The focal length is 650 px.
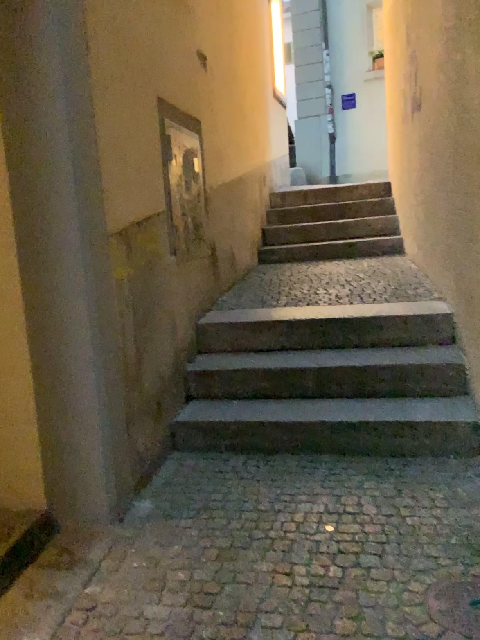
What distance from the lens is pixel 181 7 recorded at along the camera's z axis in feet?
11.4

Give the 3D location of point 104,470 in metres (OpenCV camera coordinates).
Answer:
(-0.49, 0.55, 2.38)

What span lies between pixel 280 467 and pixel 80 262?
1284mm

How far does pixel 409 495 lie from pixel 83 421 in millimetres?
1278

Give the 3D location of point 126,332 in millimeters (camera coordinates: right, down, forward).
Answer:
(-445, 50, 2552)

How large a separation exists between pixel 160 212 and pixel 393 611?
1950 millimetres

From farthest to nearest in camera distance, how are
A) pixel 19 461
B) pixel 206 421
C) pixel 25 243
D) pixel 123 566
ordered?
pixel 206 421 → pixel 19 461 → pixel 25 243 → pixel 123 566

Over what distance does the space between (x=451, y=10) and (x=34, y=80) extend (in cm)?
196

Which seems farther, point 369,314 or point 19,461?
point 369,314

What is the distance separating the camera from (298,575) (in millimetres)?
2052

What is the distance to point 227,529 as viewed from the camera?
2372 millimetres

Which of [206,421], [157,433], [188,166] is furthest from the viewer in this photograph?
[188,166]

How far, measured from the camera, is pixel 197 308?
3760mm

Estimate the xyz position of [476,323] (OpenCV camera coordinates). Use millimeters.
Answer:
(1051, 15, 2914)

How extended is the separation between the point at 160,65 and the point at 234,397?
5.51ft

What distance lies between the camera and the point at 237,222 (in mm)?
4918

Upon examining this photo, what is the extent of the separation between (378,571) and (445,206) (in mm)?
2193

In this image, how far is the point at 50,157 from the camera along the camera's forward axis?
2228 millimetres

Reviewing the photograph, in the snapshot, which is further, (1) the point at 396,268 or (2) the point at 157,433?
(1) the point at 396,268

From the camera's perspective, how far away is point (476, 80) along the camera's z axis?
2431mm

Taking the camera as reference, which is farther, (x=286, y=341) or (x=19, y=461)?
(x=286, y=341)

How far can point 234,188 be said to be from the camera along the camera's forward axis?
4.75m

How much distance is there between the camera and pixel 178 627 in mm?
1825
